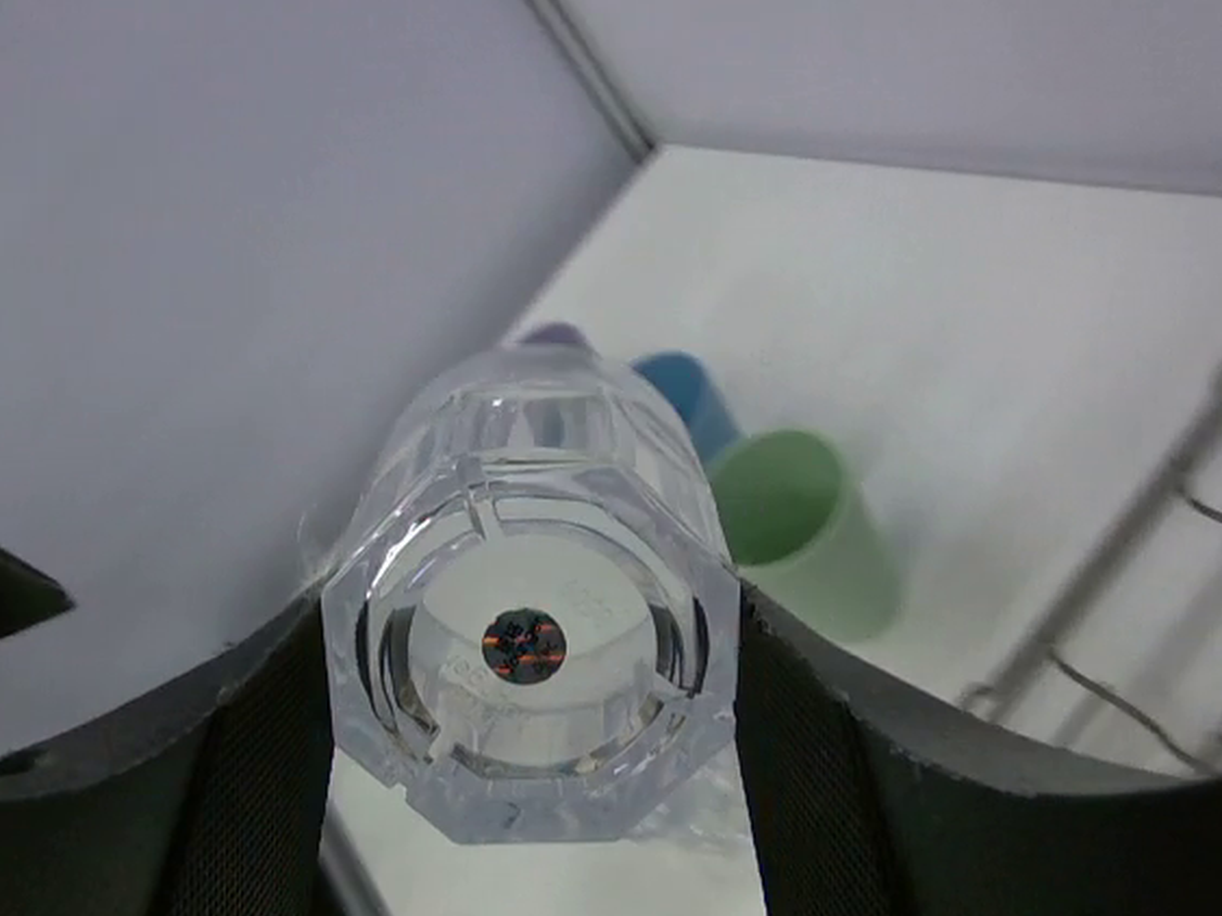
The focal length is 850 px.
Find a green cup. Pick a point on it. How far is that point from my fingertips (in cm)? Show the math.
Where the fingertips would meet: pixel (536, 602), depth ≈ 14.9 cm
Green cup: pixel (851, 589), depth ≈ 44.9 cm
Ahead = object depth - fingertip depth = 44.9 - 14.9 = 30.0 cm
Right of the fingertips ≈ 16.3 cm
Down from the fingertips ≈ 3.5 cm
Total distance = √(ahead² + right² + down²) = √(30.0² + 16.3² + 3.5²) = 34.3 cm
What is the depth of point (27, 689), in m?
0.824
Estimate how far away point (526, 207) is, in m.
0.929
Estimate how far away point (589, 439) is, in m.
0.143
